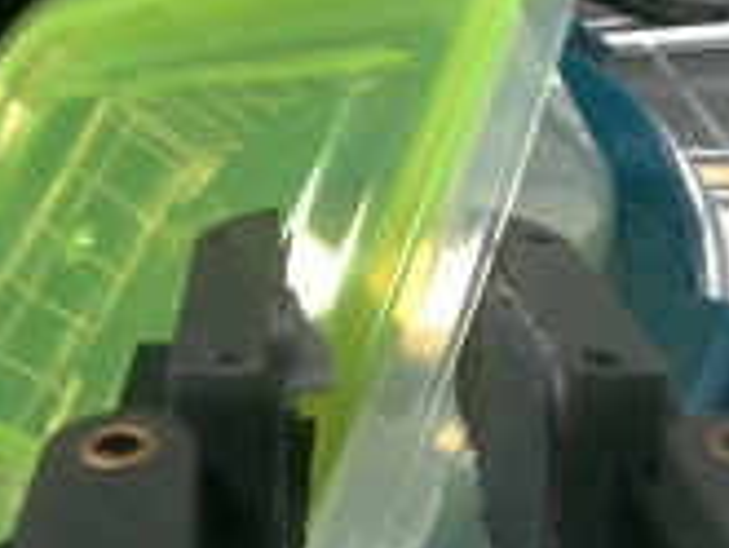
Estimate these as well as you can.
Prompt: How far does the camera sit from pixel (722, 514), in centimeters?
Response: 7 cm

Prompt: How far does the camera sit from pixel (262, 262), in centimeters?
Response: 10 cm

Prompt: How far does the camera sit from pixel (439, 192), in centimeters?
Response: 11 cm

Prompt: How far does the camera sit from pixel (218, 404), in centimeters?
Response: 8 cm

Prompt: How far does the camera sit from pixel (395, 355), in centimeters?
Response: 10 cm

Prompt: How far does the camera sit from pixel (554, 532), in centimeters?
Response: 8 cm

